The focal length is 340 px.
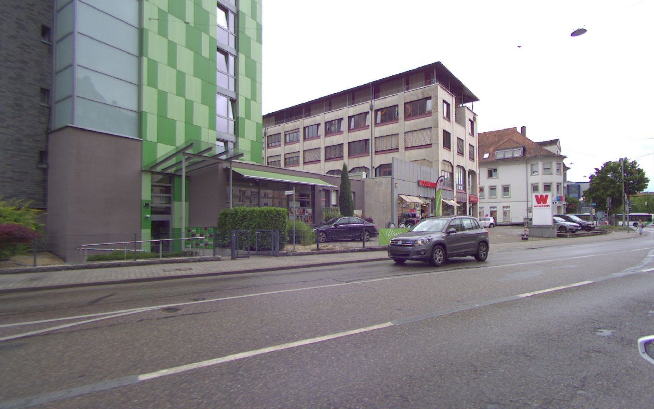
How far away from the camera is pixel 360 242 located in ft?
56.3

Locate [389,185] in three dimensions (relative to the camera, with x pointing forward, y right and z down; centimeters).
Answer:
(2608, 470, -159)

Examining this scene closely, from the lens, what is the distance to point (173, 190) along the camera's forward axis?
17342 mm

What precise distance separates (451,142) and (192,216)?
94.1 feet

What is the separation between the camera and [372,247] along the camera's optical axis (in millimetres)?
16031

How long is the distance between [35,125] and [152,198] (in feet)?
17.4

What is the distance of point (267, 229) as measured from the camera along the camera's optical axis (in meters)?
14.4

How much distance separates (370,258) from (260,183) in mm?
9471

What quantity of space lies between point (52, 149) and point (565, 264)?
19482 millimetres

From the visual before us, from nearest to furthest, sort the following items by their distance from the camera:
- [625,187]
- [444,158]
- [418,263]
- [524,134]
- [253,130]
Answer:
[418,263], [253,130], [444,158], [625,187], [524,134]

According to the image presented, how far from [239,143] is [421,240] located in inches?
564

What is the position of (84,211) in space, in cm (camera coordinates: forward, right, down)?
(1393, -1019, 20)

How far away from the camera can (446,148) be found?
116ft

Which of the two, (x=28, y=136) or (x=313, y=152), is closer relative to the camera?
(x=28, y=136)

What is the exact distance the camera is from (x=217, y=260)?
37.7 feet

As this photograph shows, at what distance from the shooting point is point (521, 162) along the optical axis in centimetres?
5734

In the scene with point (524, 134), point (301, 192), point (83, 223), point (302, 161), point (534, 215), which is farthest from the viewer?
point (524, 134)

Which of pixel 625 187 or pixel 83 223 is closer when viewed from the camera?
pixel 83 223

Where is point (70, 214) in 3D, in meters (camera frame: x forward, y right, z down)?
(13.51, -10.43, 0.28)

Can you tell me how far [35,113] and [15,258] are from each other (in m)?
6.12

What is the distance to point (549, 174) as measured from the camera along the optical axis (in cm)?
5455

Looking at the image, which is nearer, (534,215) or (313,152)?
(534,215)

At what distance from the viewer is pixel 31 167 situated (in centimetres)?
1404
